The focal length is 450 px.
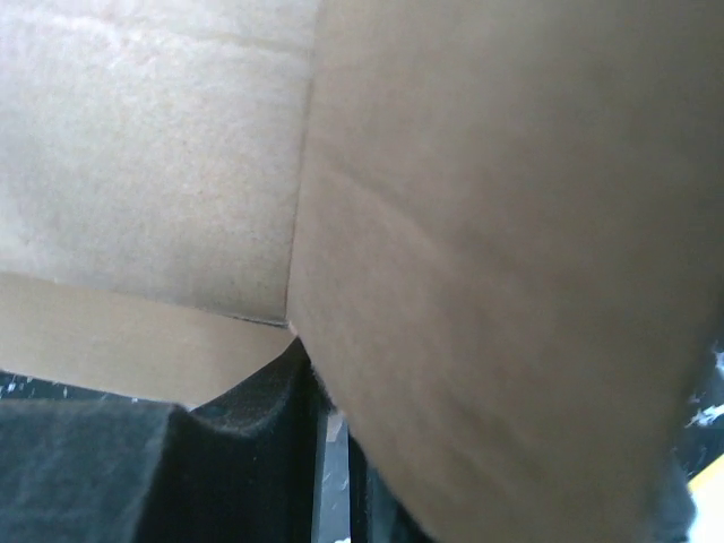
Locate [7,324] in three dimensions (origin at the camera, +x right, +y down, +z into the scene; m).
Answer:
(-0.116, 0.016, 0.144)

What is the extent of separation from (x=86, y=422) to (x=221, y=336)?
122mm

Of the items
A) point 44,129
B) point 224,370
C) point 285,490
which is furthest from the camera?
point 224,370

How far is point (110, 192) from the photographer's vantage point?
0.133 meters

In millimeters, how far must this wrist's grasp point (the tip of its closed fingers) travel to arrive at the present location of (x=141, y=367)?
69

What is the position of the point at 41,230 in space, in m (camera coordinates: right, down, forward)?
(-0.098, -0.014, 0.134)

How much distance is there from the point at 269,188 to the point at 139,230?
0.139ft

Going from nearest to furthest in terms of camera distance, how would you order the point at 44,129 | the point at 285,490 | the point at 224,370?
the point at 285,490 < the point at 44,129 < the point at 224,370

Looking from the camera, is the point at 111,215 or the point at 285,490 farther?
the point at 111,215

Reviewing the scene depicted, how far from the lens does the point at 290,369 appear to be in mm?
94

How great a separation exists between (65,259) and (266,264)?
2.43 inches

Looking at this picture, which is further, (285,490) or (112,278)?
(112,278)

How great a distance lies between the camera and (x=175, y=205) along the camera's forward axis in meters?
0.136

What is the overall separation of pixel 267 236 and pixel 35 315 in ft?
0.262

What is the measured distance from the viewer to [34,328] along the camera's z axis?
145 millimetres

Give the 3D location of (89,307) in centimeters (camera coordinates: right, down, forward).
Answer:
(-8.9, 1.0, 14.4)

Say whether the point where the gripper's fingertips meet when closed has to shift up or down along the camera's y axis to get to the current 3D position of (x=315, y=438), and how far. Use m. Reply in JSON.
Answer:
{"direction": "down", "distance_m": 0.020}

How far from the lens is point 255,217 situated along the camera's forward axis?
141 millimetres

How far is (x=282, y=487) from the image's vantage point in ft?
0.201

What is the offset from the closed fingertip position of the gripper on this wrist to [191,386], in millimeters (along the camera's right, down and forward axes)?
(-52, 22, 6)

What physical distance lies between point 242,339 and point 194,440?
122mm

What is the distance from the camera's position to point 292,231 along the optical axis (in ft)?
0.475

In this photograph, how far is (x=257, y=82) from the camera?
0.129m

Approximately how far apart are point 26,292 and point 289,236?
0.279 feet

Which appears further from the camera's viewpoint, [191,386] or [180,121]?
[191,386]

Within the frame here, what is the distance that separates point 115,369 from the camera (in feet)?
0.497
